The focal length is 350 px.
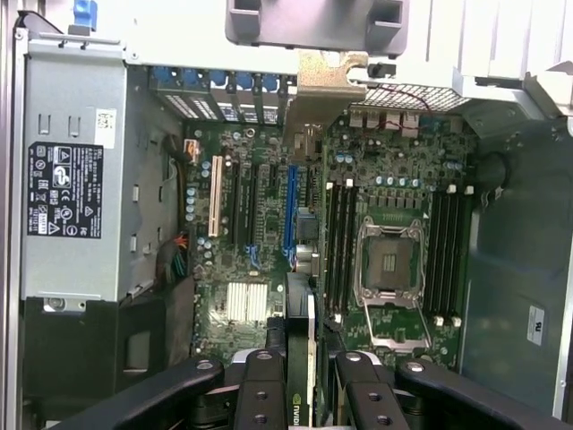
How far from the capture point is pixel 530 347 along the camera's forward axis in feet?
0.964

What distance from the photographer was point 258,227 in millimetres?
392

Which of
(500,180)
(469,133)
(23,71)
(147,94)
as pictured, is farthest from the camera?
(469,133)

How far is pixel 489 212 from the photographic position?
374mm

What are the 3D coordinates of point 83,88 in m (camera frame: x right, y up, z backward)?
(-0.137, 0.089, -0.237)

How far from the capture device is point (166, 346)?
0.286m

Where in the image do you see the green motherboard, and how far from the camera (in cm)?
[242, 233], 39.1 cm

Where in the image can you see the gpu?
[310,331]

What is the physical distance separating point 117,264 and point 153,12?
1.007 feet

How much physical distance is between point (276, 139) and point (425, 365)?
12.63 inches

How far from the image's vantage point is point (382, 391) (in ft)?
0.280

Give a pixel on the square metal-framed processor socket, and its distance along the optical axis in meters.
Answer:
(391,264), 0.398 meters

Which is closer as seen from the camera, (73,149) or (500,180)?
(73,149)

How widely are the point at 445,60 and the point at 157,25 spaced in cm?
33.6

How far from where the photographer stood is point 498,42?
411 millimetres

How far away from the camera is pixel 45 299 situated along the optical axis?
0.797 feet

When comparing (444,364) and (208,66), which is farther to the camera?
(444,364)

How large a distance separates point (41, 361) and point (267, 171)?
259mm

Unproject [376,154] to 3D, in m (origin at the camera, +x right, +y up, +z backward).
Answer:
(0.100, 0.071, -0.387)

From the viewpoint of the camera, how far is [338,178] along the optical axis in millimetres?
373

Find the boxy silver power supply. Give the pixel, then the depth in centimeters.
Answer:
(76, 170), 23.9 centimeters
